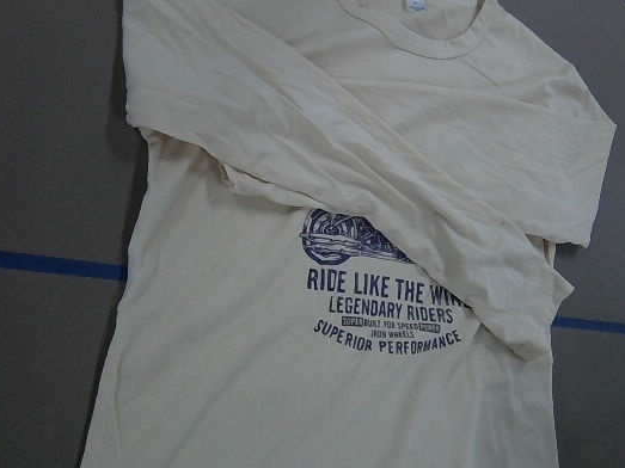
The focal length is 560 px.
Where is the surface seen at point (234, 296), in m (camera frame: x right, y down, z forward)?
(-0.054, 0.044, 0.393)

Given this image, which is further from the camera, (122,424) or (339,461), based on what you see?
(339,461)

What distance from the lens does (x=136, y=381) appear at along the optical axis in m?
0.357

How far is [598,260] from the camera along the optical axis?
1.847 feet

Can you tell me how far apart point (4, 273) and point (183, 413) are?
0.457 ft

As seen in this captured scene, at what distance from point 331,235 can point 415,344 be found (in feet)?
0.366

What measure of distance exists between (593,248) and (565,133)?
0.123m

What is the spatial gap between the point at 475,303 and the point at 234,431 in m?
0.227

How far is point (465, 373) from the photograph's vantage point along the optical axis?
464 mm

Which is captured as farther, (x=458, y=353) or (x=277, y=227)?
(x=458, y=353)

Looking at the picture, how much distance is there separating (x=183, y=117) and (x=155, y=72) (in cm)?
3.8

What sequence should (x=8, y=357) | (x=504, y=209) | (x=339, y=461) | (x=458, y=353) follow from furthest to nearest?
(x=504, y=209), (x=458, y=353), (x=339, y=461), (x=8, y=357)

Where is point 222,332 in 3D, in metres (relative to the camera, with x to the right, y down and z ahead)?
(-0.061, 0.068, 0.385)

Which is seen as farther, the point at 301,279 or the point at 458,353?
the point at 458,353

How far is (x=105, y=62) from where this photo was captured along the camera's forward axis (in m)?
0.386

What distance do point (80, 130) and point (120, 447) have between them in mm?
204

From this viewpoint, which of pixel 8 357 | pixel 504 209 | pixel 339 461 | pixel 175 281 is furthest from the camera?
pixel 504 209

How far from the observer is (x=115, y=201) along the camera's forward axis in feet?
1.222

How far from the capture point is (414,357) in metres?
0.444

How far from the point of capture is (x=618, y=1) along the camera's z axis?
65.5 cm

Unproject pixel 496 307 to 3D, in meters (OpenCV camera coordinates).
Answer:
(0.161, 0.064, 0.480)

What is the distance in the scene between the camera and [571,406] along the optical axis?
513mm

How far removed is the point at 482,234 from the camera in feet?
1.622
